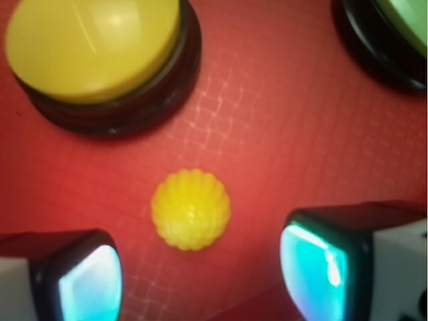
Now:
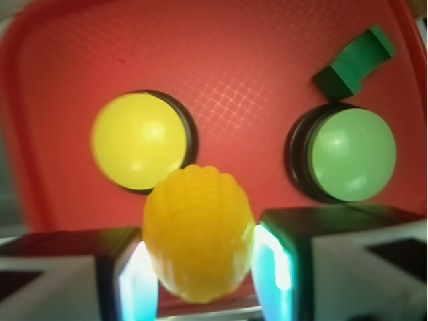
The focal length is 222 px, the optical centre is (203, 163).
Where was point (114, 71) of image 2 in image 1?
out of view
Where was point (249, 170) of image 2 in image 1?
[299, 60]
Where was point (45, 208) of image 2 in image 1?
out of view
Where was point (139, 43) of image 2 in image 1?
out of view
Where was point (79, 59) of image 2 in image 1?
out of view
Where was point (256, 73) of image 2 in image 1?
out of view
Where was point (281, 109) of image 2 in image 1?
out of view
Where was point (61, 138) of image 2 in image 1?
out of view
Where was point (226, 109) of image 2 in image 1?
out of view
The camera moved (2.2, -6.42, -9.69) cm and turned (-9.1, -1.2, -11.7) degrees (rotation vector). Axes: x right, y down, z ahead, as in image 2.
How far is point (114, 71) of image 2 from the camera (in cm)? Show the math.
Same point in image 1: out of view, so can't triangulate
Depth ~ 19.6 cm
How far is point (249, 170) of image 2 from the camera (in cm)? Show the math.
Same point in image 1: (299, 60)
Lens distortion: small
With the camera's turn undone = (299, 60) rotated by (9.1, 1.2, 11.7) degrees = (338, 37)
Parallax in y = 37 - 170 = -133 px
Pixels from centre = 37 - 163 = -126 px
Depth = (focal length * move down - pixels from centre * move ahead) / parallax = (222 * (-6.42) - (-126) * (-9.69)) / (-133) = (-1425.24 - 1220.94) / (-133) = -2646.18 / (-133) = 19.9 cm
